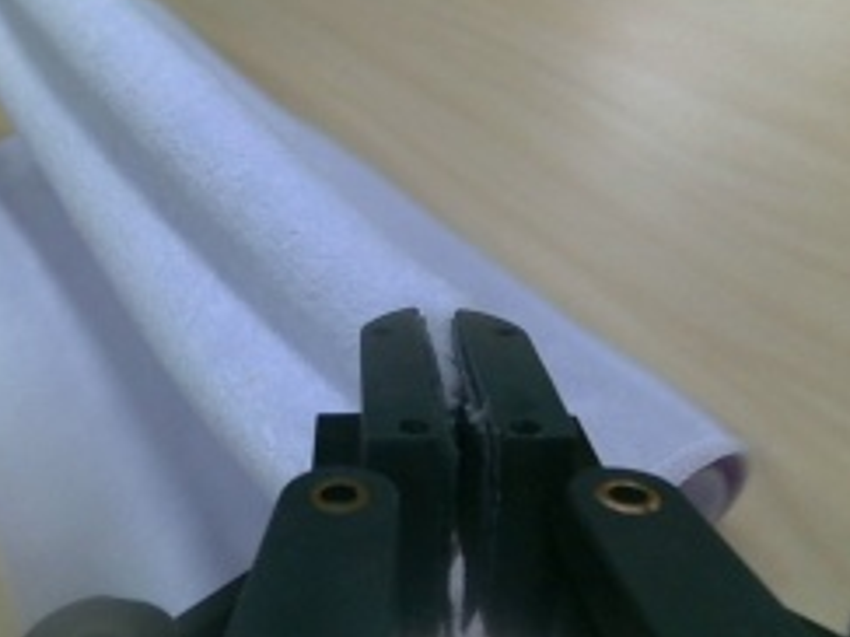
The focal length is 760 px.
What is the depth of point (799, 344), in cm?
25.0
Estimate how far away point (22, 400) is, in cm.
28.4
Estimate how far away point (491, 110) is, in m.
0.35
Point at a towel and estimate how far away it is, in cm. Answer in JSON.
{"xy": [138, 432], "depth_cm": 26.4}
